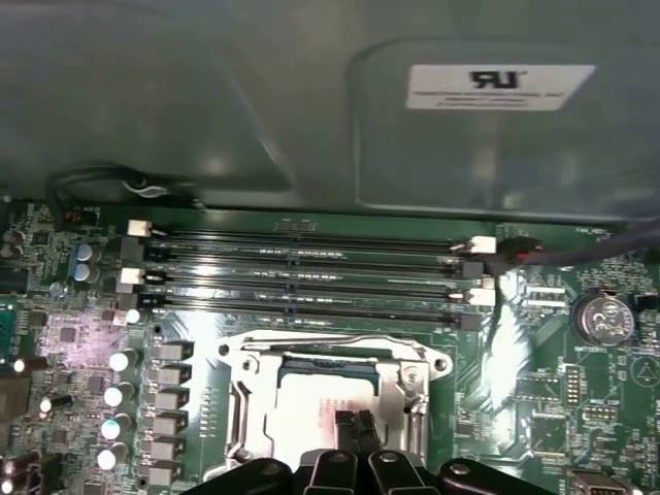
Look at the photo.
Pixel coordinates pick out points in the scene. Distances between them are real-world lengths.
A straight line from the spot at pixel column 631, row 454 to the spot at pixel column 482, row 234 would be 10.7 centimetres long.
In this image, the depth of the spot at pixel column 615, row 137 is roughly 9.4 centimetres.
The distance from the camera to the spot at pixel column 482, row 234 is 17.7 centimetres.
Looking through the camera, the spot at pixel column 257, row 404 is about 17.0 centimetres away.
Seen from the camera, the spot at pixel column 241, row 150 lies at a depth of 12.3 centimetres.
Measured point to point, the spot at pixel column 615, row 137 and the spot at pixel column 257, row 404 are 15.3 centimetres apart.
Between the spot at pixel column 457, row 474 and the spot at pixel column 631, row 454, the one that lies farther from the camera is the spot at pixel column 631, row 454.
